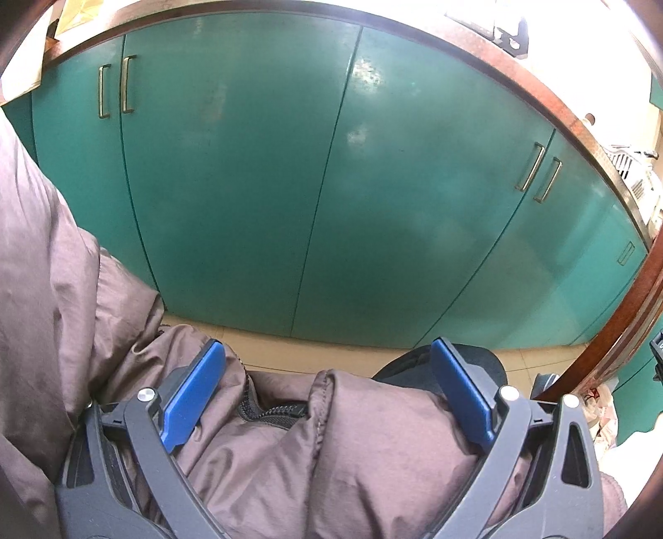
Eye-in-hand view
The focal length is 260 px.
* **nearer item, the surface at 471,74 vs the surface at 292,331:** the surface at 471,74
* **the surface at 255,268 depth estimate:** 51.5 centimeters
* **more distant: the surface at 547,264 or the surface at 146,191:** the surface at 547,264
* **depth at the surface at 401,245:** 46.8 centimeters
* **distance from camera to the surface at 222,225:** 44.0 centimeters
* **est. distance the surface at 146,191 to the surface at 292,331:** 50.7 centimeters
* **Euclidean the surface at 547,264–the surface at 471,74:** 51.9 centimeters
